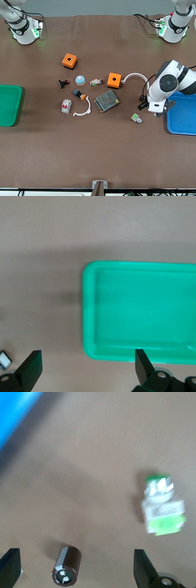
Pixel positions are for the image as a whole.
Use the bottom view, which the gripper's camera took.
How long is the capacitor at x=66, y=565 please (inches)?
approx. 1.9 inches

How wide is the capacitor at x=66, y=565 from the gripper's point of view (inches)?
approx. 1.1 inches

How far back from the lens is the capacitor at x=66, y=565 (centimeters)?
approx. 21.7 centimeters

